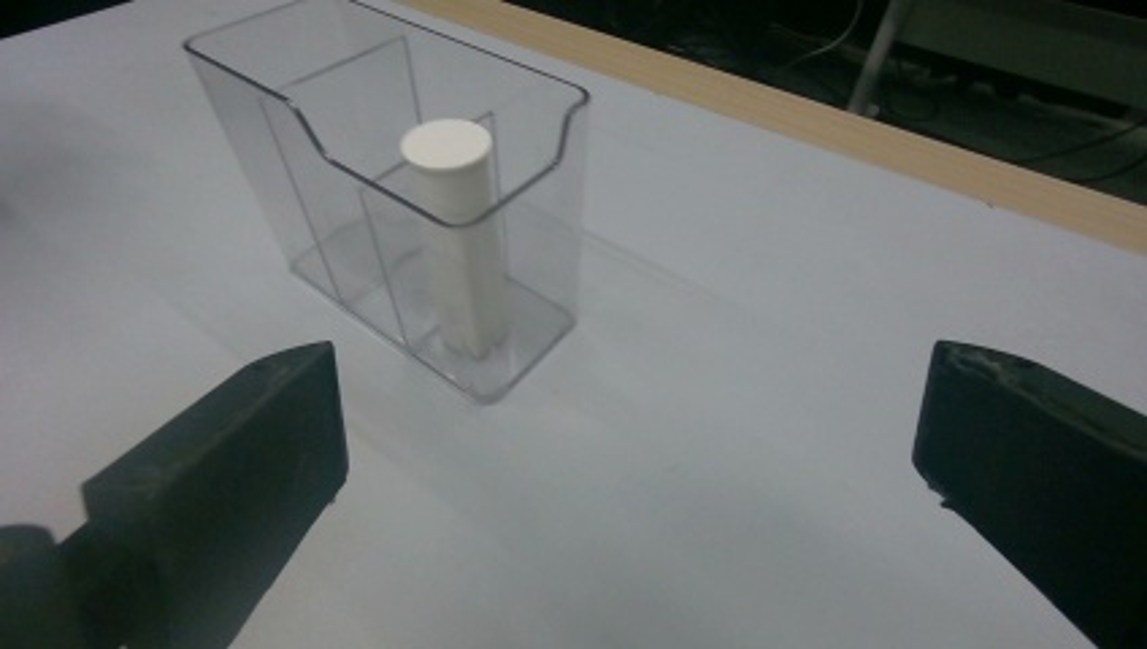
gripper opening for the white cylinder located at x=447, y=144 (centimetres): 2.1
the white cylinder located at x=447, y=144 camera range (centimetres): 17.2
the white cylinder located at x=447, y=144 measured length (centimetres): 7.6
